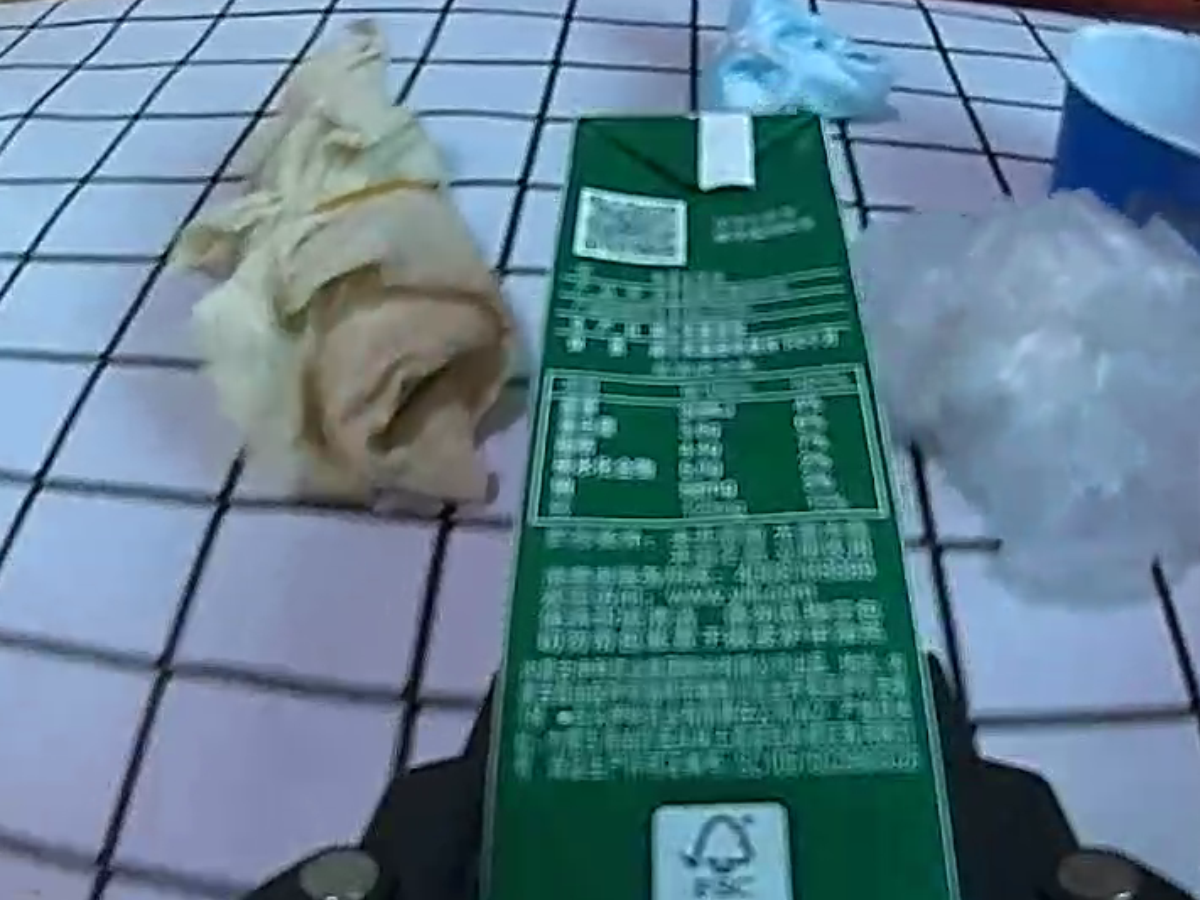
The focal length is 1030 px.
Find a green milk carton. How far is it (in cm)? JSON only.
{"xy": [719, 889], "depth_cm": 7.3}
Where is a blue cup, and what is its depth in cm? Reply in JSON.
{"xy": [1178, 88], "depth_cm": 27.0}
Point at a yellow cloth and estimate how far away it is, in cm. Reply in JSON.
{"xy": [353, 331], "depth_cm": 17.8}
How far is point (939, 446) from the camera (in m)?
0.202
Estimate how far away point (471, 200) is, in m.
0.265
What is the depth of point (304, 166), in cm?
19.5
